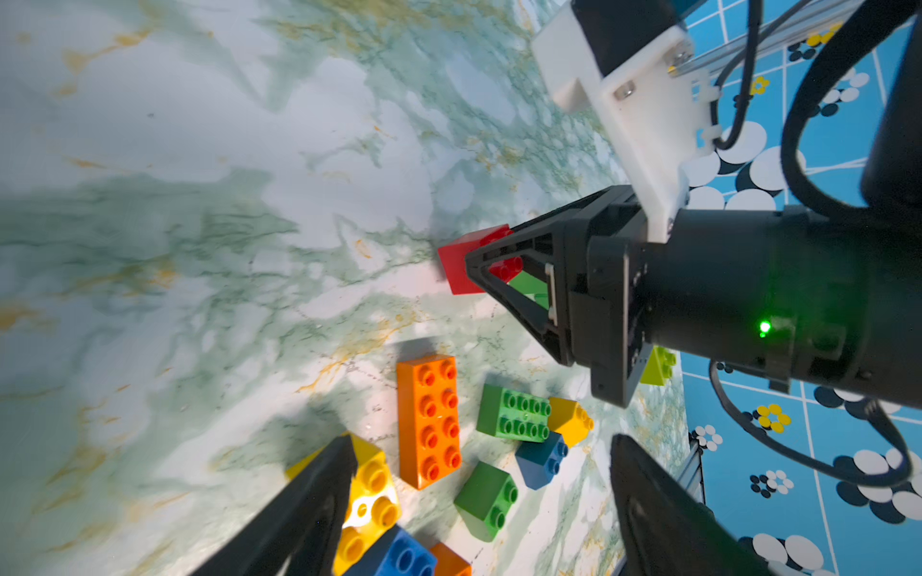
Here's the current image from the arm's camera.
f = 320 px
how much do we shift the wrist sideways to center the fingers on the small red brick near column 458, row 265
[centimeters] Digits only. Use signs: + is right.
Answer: -1
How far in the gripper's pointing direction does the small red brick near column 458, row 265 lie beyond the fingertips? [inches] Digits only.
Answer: 5
